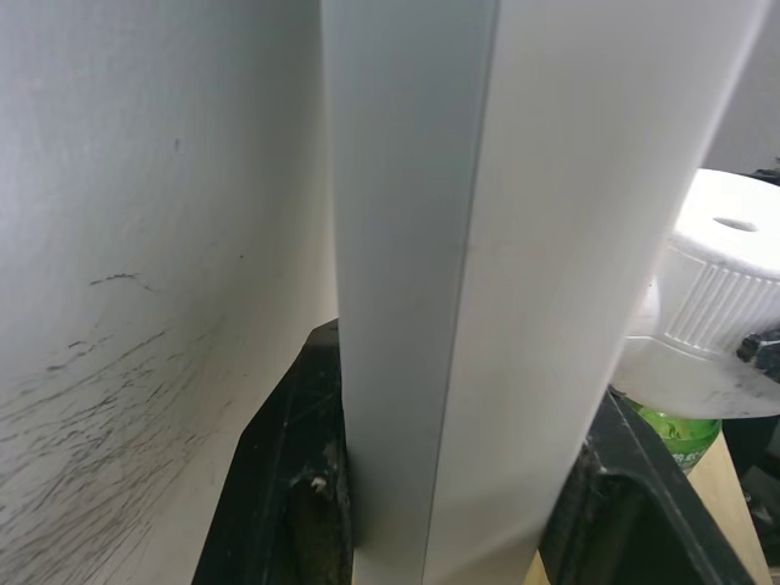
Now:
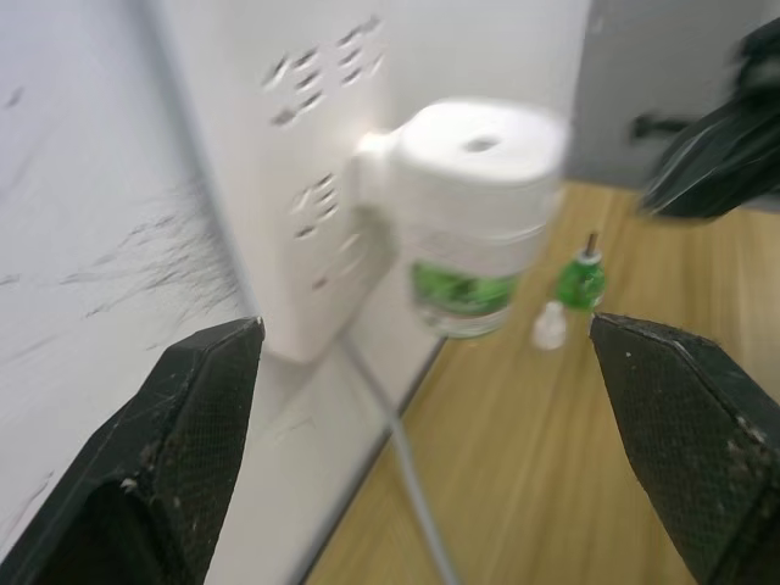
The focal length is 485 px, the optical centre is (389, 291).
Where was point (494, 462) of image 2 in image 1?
out of view
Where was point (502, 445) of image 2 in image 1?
out of view
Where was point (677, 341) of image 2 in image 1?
on the gripper
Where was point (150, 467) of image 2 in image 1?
on the gripper
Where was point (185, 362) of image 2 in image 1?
on the gripper
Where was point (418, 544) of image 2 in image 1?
out of view
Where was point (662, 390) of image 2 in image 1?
on the gripper
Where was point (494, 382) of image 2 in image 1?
hidden
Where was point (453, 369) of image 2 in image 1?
hidden
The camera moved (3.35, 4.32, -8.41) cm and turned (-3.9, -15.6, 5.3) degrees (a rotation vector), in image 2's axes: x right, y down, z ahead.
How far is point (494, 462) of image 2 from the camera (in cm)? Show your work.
Match in image 1: out of view, so can't triangulate
Estimated depth: about 34.5 cm
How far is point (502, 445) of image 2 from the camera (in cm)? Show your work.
Match in image 1: out of view, so can't triangulate
Estimated depth: about 35.5 cm
